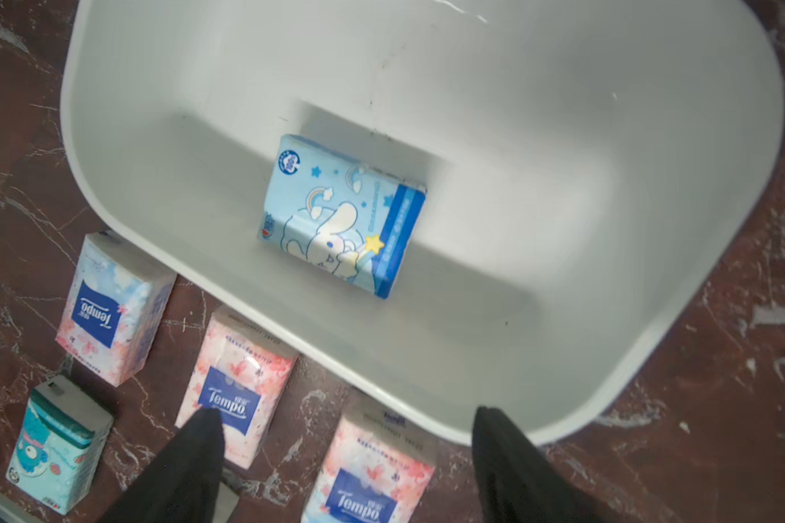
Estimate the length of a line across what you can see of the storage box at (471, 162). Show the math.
Actual size ≈ 25.7 cm
Edges: (80, 1), (717, 264)
Size in pixels = √((717 - 80)² + (264 - 1)²) = 689 px
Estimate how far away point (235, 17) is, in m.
0.206
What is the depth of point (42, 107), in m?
0.252
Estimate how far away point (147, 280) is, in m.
0.220
